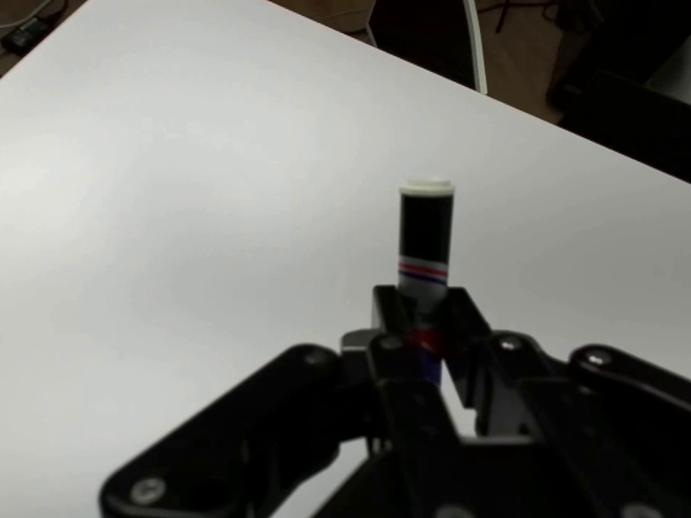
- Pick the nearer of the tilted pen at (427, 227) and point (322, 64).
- The tilted pen at (427, 227)
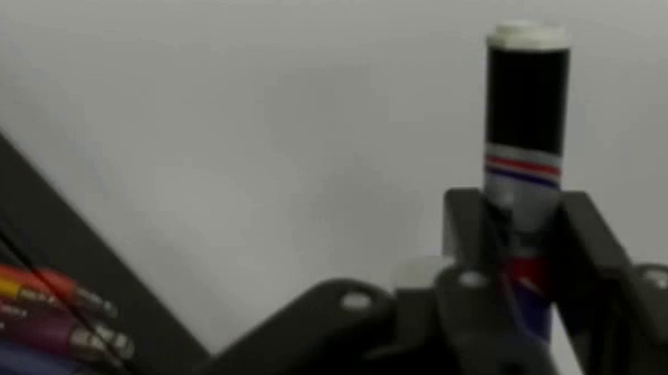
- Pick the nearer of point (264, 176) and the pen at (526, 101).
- The pen at (526, 101)
